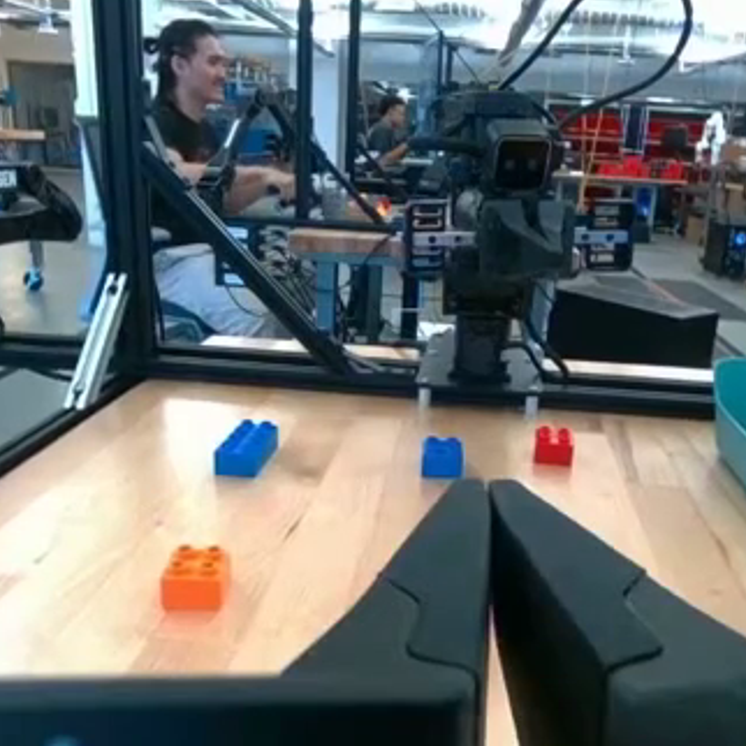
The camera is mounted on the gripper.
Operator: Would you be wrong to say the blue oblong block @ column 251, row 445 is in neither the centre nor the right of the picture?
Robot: No
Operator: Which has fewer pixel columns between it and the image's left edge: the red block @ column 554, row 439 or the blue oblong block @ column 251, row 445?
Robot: The blue oblong block
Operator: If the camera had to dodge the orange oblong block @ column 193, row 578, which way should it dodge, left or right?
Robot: Right
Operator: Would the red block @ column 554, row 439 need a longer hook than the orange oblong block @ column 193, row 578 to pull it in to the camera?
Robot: Yes
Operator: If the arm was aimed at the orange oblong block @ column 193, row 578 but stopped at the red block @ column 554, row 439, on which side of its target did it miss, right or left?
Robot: Right
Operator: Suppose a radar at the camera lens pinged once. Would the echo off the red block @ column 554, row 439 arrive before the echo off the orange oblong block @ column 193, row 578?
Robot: No
